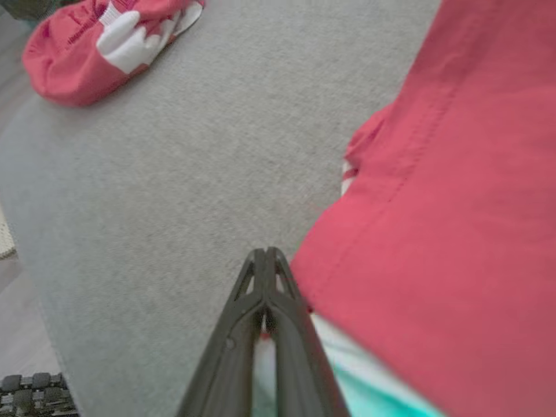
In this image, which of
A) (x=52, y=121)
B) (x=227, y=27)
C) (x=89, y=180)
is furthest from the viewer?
(x=52, y=121)

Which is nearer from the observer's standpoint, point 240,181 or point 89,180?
point 240,181

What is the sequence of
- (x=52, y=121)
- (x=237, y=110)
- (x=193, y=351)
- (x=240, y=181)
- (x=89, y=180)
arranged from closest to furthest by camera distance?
(x=193, y=351), (x=240, y=181), (x=237, y=110), (x=89, y=180), (x=52, y=121)

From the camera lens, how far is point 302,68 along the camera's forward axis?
0.164m

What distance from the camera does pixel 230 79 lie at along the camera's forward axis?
17.9 cm

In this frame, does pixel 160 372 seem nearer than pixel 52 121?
Yes

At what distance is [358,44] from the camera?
0.529 ft

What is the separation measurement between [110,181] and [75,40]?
176mm

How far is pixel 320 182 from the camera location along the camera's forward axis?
0.125m

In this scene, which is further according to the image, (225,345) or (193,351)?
(193,351)

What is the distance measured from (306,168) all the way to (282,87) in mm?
58

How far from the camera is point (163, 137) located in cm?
17.5

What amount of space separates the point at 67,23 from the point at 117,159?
0.709 ft

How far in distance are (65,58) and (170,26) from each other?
83mm

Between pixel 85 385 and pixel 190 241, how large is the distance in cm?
9.3

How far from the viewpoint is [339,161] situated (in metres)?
0.127

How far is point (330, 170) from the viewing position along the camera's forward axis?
12.6cm

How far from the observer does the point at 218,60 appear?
19.4cm

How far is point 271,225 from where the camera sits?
4.85 inches

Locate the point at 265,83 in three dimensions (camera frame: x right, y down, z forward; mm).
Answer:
(-7, -71, 167)

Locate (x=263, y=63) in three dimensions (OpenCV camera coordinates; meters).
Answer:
(-0.009, -0.086, 0.177)

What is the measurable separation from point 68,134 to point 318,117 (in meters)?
0.201

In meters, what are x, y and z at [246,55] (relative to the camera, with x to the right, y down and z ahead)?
(-0.020, -0.097, 0.187)
